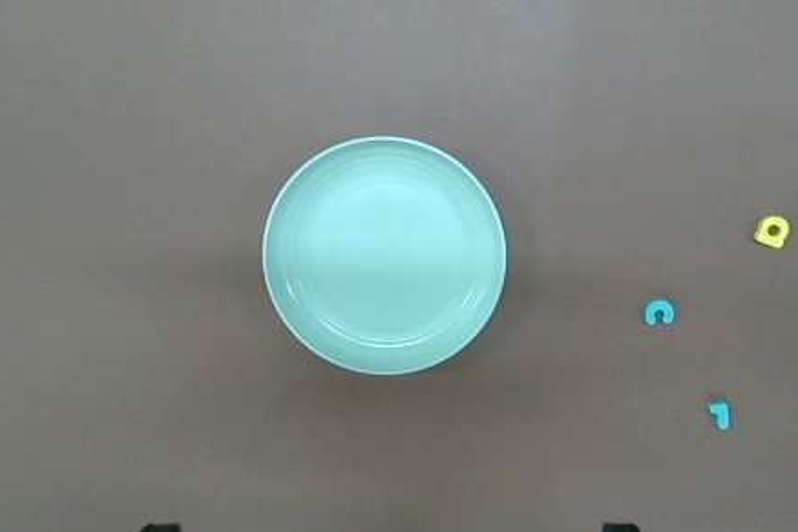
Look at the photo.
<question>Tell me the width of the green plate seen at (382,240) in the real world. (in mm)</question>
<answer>Approx. 197 mm</answer>
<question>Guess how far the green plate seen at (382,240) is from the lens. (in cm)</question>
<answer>Approx. 59.4 cm</answer>
